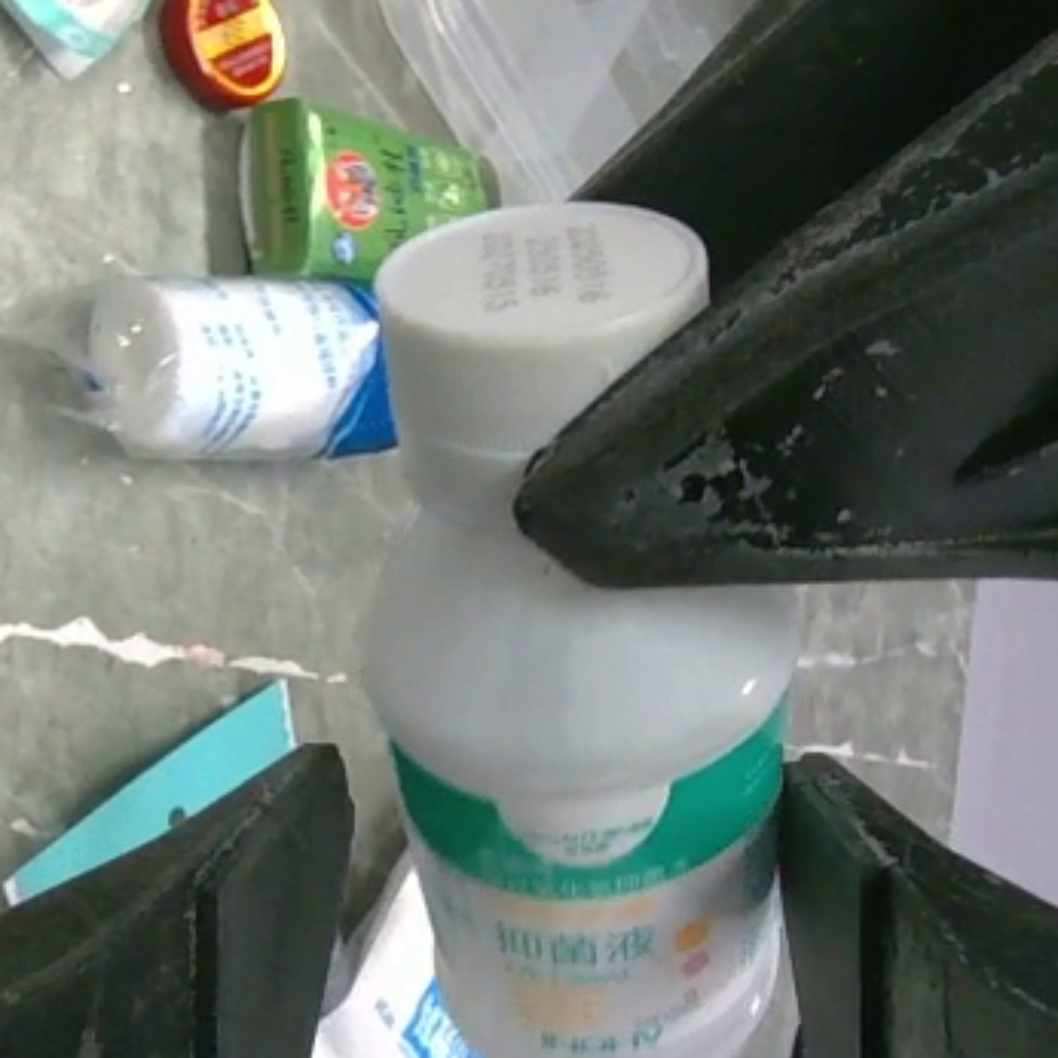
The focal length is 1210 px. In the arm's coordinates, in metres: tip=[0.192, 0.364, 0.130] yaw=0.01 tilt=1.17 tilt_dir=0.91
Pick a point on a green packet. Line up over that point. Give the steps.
Green packet: at (344, 188)
Where the gripper would land: (33, 683)
Offset right in the image ≈ 0.055 m
Offset up in the image ≈ 0.097 m
Image right, in the arm's axes = (cos(yaw), sin(yaw)) = (cos(0.01), sin(0.01)) = (1.000, 0.010)
Image up, in the arm's axes = (-sin(yaw), cos(yaw)) = (-0.010, 1.000)
Move = offset right * image right + offset up * image up = 0.055 * (1.000, 0.010) + 0.097 * (-0.010, 1.000) = (0.054, 0.098) m
New position = tip + move = (0.192, 0.364) + (0.054, 0.098) = (0.246, 0.462) m
Distance to move = sqrt(0.054^2 + 0.098^2) = 0.112 m
Lined up before moving (within 0.02 m)? 0.112 >= 0.02, so no
